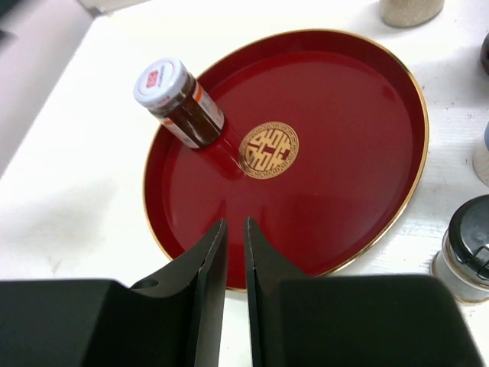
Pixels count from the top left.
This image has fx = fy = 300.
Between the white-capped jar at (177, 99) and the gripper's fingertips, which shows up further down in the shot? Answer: the gripper's fingertips
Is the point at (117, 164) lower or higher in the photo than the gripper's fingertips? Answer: higher
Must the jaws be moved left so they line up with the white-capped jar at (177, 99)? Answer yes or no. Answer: yes
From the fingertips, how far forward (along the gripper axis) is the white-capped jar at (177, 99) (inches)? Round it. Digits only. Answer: 7
